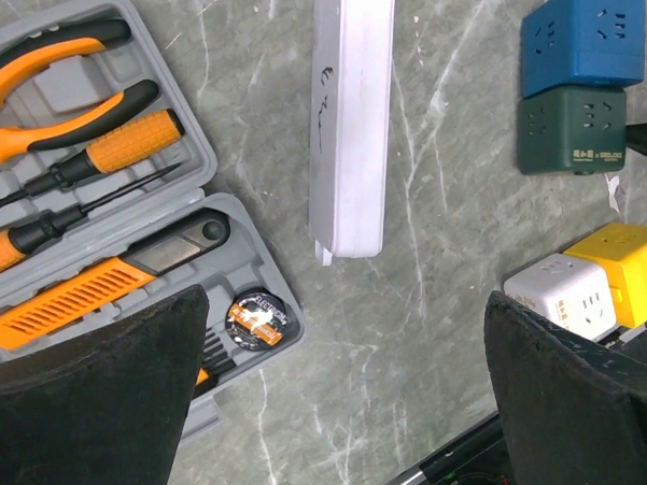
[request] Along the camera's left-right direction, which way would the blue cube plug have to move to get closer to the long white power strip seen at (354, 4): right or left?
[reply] left
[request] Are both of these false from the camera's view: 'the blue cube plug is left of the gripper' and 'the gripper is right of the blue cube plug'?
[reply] yes
